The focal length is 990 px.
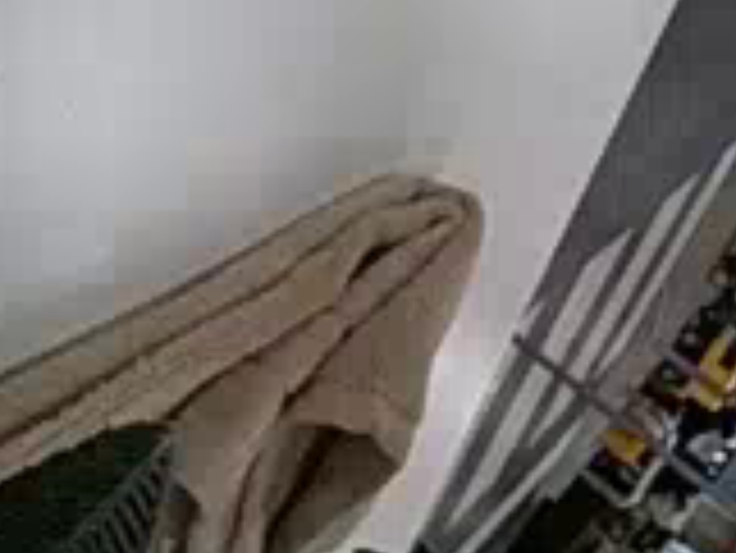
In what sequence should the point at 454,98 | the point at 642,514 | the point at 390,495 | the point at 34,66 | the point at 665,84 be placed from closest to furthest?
the point at 34,66, the point at 454,98, the point at 390,495, the point at 665,84, the point at 642,514

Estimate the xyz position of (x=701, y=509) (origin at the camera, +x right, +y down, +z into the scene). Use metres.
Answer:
(2.583, 1.825, 7.550)

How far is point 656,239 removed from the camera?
5.418 meters

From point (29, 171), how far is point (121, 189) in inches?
1.28

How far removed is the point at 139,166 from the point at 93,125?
2.5 centimetres

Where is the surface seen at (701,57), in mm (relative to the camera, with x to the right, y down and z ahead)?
(1437, -945, 4058)

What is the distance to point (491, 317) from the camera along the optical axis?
2.048 feet

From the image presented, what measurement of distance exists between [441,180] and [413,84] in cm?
8.1

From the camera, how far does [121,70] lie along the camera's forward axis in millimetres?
247

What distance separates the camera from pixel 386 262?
37.6 centimetres

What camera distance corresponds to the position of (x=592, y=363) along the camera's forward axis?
594.3cm

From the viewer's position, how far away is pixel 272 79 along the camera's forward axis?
0.965ft

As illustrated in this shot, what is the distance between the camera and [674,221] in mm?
5521

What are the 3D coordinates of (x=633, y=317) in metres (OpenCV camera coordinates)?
(1.671, 0.270, 6.130)

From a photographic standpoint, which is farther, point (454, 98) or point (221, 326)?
point (454, 98)

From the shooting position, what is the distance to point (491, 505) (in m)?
6.288

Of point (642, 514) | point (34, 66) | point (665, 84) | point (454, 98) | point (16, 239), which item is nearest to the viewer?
point (34, 66)

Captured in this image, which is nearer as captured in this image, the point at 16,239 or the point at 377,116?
the point at 16,239

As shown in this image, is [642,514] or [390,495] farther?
[642,514]

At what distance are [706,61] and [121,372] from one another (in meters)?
4.266

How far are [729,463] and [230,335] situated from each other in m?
7.935

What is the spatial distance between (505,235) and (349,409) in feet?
0.712

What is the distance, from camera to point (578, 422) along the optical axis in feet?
22.503
